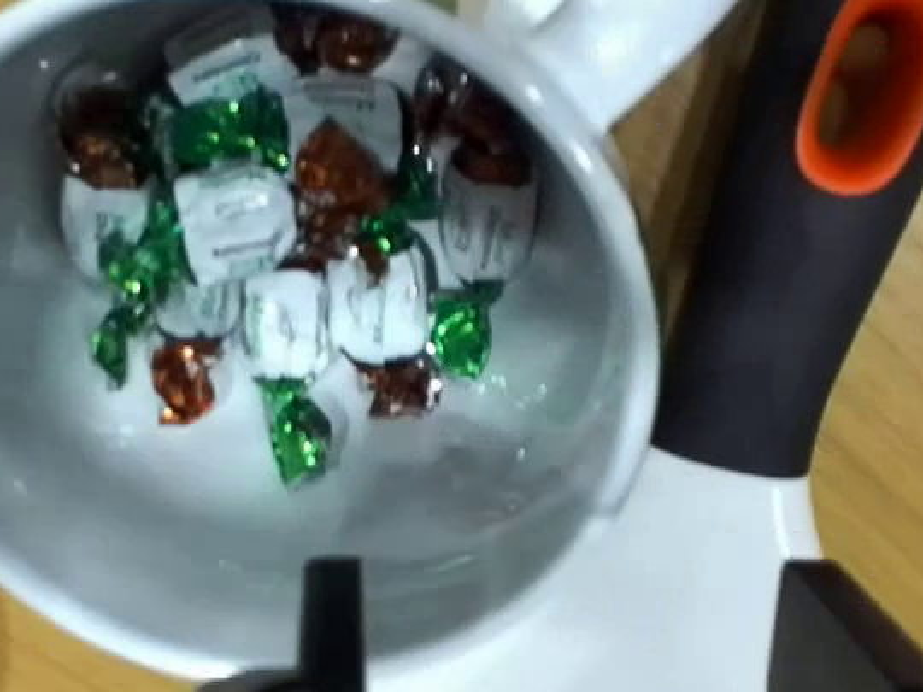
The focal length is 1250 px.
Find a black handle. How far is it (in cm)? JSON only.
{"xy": [799, 253], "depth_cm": 22.4}
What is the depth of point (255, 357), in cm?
24.0
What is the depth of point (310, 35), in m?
0.210
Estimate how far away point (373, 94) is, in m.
0.215
